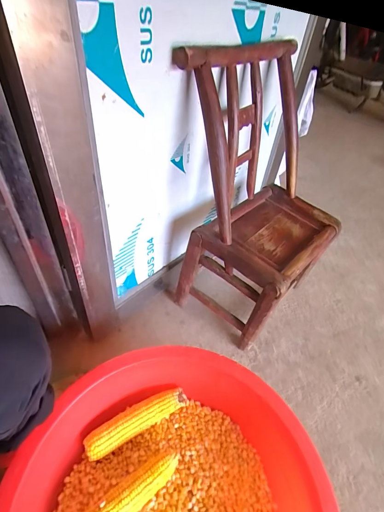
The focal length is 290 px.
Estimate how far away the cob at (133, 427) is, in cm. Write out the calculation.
Edge pixels: (85, 451), (182, 391)
Physical size ≈ 24.3 cm
Apparent size = sqrt((182 - 85)^2 + (451 - 391)^2) = 114 px
Depth = focal length * physical size / apparent size = 290 * 24.3 / 114 = 61.8 cm
